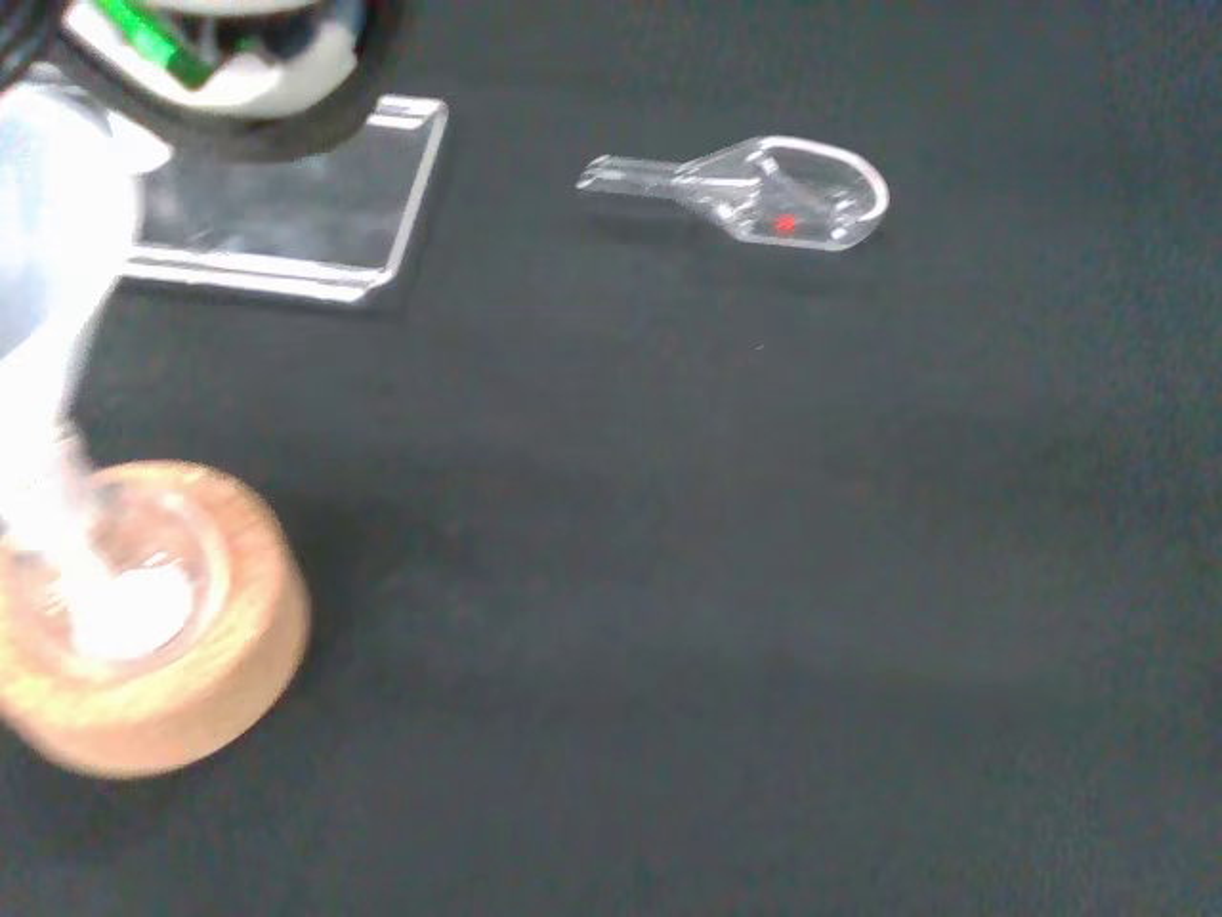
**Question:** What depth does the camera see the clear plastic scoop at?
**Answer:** It's about 0.425 metres away.

